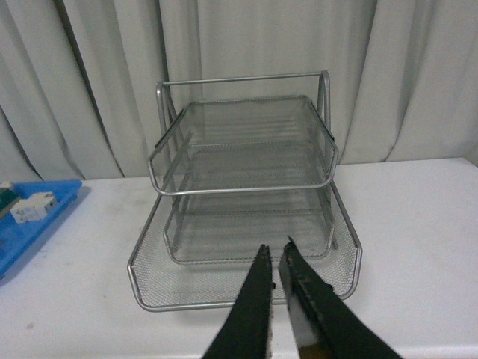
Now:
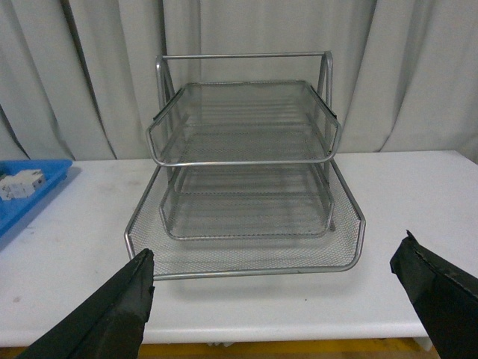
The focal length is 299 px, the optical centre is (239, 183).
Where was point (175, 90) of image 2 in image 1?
[177, 112]
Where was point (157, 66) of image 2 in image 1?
[158, 92]
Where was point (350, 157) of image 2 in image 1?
[355, 168]
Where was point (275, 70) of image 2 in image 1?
[275, 87]
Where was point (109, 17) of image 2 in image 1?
[111, 44]
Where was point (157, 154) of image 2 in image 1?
[159, 182]
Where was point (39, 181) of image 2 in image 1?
[51, 204]
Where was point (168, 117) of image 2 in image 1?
[170, 139]
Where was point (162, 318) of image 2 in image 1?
[169, 345]
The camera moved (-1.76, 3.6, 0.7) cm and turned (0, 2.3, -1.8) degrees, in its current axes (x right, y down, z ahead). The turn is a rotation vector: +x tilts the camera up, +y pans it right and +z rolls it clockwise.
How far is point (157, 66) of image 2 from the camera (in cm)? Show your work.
Same point in image 1: (158, 92)
Lens distortion: small
Corrected for the turn = (158, 92) rotated by (0, -2.3, 1.8) degrees = (148, 88)
Disparity in y = 88 - 66 = 22 px
Pixels from centre = 88 - 183 = -95 px
Depth = (focal length * move down - pixels from centre * move ahead) / disparity = (299 * 3.6 - (-95) * 0.7) / 22 = (1076.4 - (-66.5)) / 22 = 1142.9 / 22 = 52.0 cm
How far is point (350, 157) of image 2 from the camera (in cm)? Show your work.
Same point in image 1: (355, 168)
Lens distortion: small
Corrected for the turn = (355, 168) rotated by (0, -2.3, 1.8) degrees = (342, 172)
Disparity in y = 172 - 157 = 15 px
Pixels from centre = 172 - 183 = -11 px
Depth = (focal length * move down - pixels from centre * move ahead) / disparity = (299 * 3.6 - (-11) * 0.7) / 15 = (1076.4 - (-7.7)) / 15 = 1084.1 / 15 = 72.3 cm
